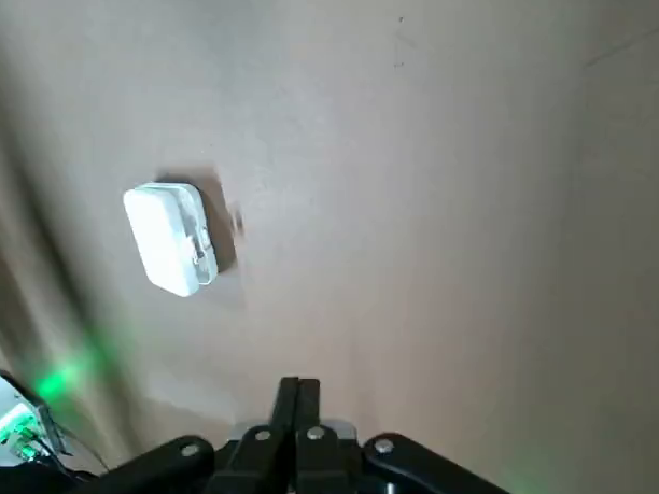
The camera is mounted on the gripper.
The camera sees point (339, 200) at a depth of 14.1in.
The camera's distance to point (125, 400) comes out to 26.7in.
The distance from the camera to point (136, 367) is 24.2in.
